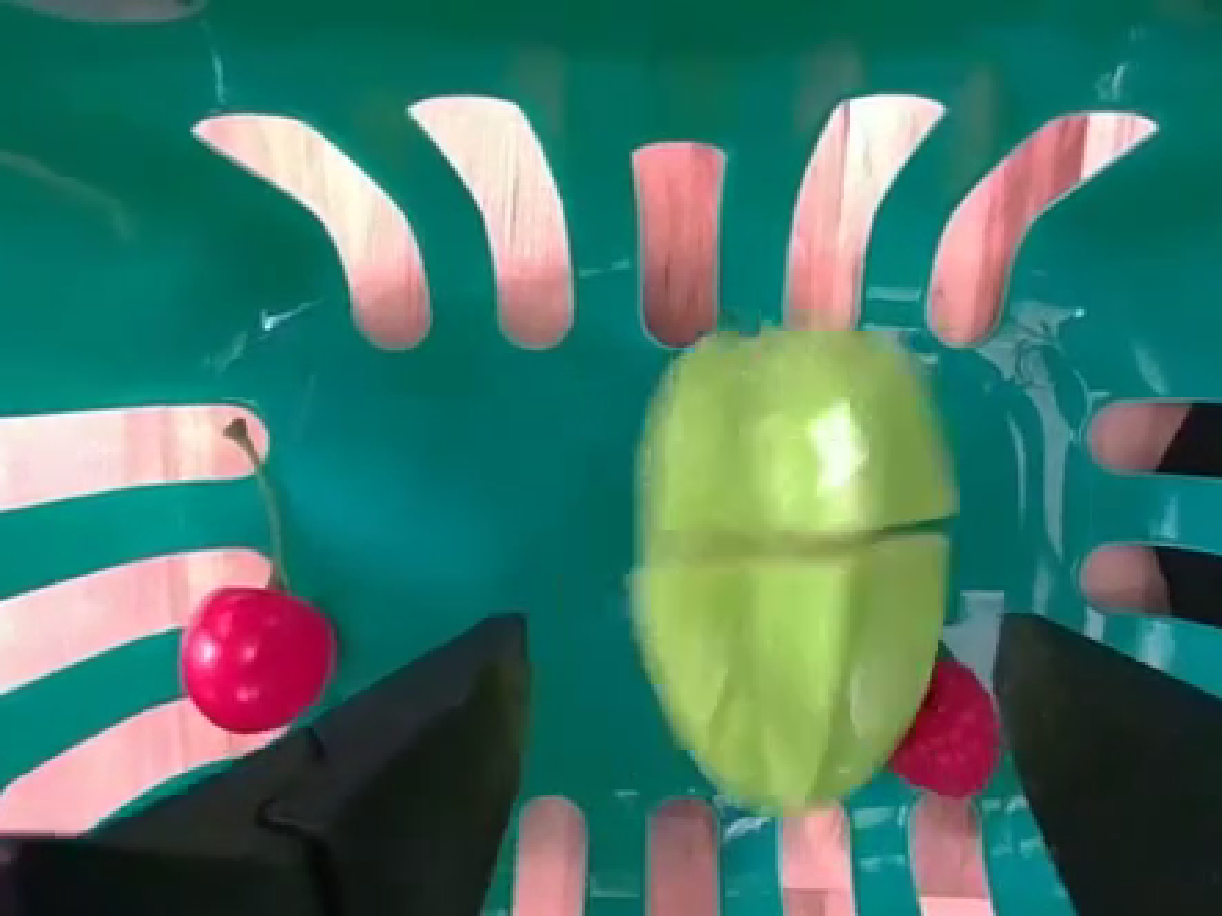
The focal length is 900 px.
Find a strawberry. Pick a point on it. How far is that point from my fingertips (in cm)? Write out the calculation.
Where the fingertips would meet: at (784, 661), depth ≈ 11.0 cm
Strawberry: at (944, 760), depth ≈ 16.1 cm
Ahead = object depth − fingertip depth = 16.1 − 11.0 = 5.1 cm
Right of the fingertips ≈ 3.4 cm
Down from the fingertips ≈ 2.7 cm
Distance = √(ahead² + right² + down²) = √(5.1² + 3.4² + 2.7²) = 6.7 cm
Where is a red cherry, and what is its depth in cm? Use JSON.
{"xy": [257, 638], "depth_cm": 15.5}
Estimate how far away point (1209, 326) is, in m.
0.146
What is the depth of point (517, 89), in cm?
10.4
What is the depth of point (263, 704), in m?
0.155
